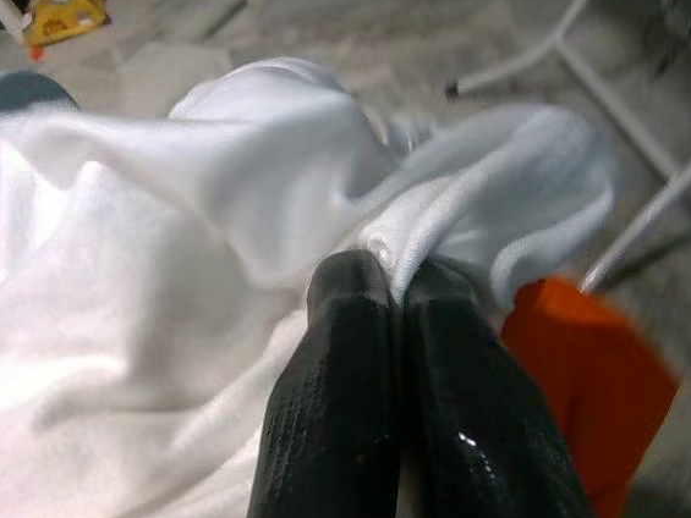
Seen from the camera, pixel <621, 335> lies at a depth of 18.3 cm.
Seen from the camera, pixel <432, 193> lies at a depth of 9.1 cm.
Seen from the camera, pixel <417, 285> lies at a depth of 7.9 cm.
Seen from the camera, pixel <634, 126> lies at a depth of 87.2 cm.
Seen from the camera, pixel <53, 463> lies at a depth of 9.0 cm.
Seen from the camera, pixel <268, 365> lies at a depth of 10.1 cm.
